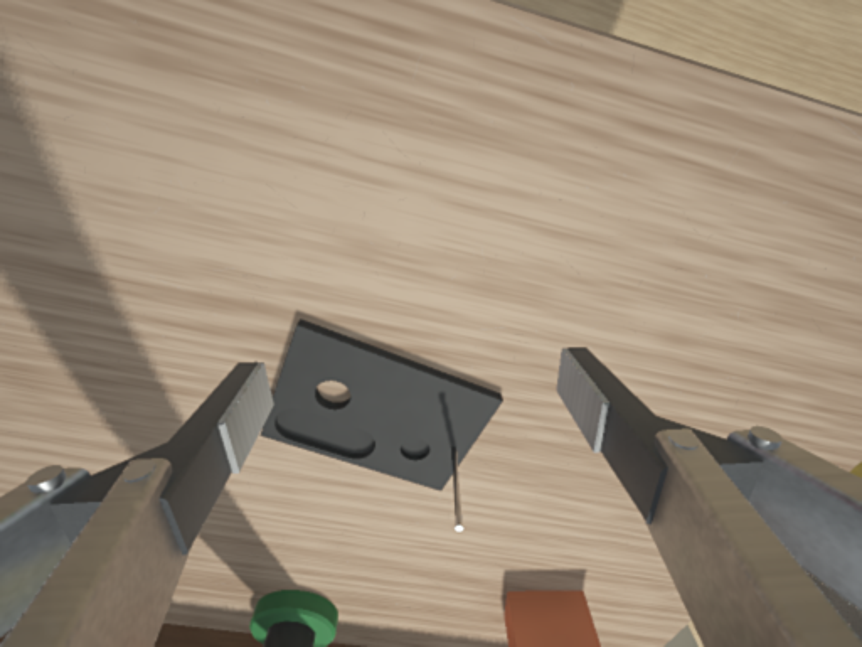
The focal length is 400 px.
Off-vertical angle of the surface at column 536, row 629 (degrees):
0
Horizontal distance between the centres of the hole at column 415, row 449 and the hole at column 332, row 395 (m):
0.08
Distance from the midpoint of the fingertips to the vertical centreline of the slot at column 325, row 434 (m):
0.17
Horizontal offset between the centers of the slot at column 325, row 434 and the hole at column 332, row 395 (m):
0.04
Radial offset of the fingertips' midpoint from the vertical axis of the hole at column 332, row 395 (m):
0.13
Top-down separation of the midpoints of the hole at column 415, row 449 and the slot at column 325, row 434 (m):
0.07
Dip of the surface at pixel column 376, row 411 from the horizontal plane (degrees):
0
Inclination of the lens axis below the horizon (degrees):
62
